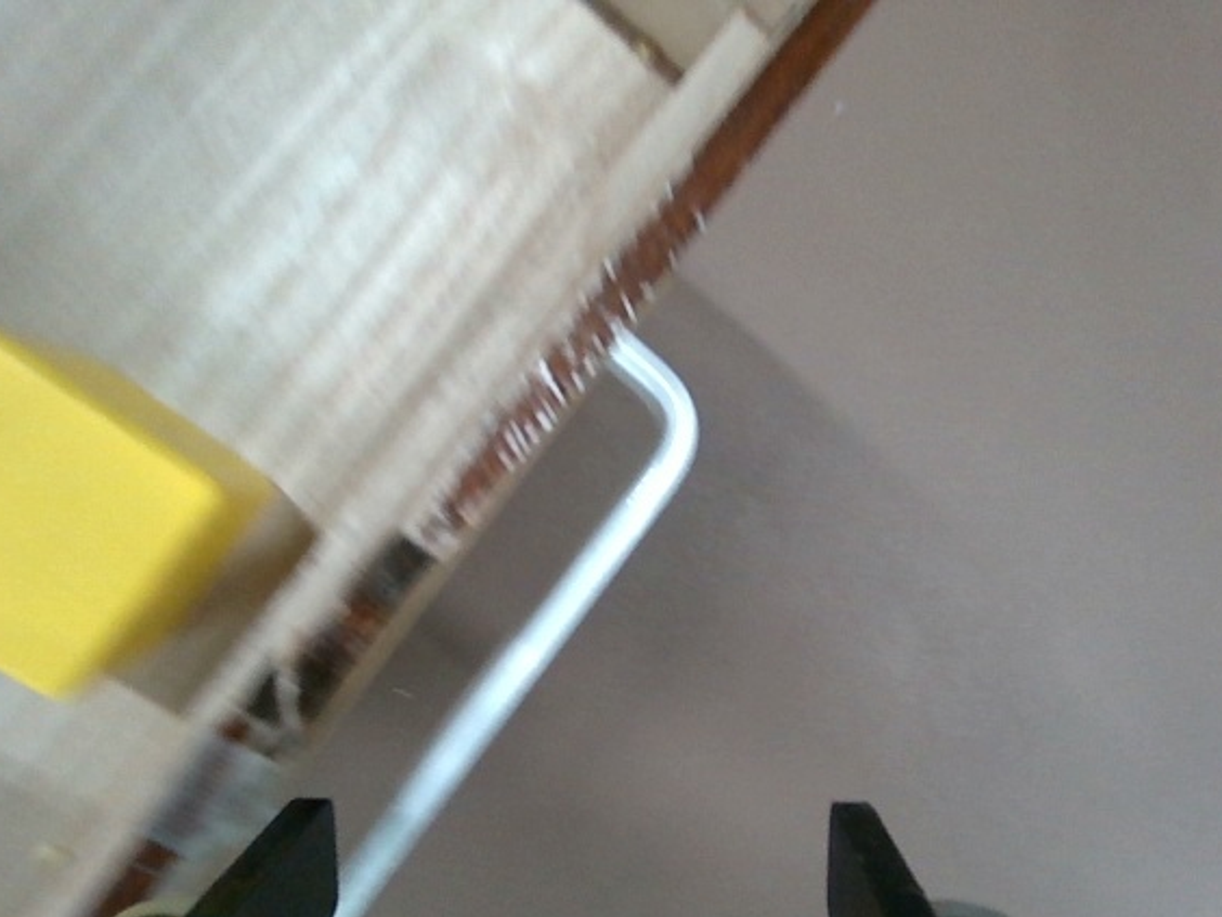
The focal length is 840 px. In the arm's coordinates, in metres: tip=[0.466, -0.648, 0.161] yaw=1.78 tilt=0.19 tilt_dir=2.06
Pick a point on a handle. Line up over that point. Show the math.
Handle: at (566, 588)
Going straight down, the gripper lands at: (531, 675)
Offset right in the image ≈ 0.014 m
Offset up in the image ≈ 0.034 m
Image right, in the arm's axes = (cos(yaw), sin(yaw)) = (cos(1.78), sin(1.78)) = (-0.208, 0.978)
Image up, in the arm's axes = (-sin(yaw), cos(yaw)) = (-0.978, -0.208)
Move = offset right × image right + offset up × image up = 0.014 × (-0.208, 0.978) + 0.034 × (-0.978, -0.208) = (-0.036, 0.007) m
Target = tip + move = (0.466, -0.648) + (-0.036, 0.007) = (0.430, -0.641) m
Length of the move = √((-0.036)² + 0.007²) = 0.037 m
Lined up to begin with (within 0.02 m)? 0.037 ≥ 0.02, so no
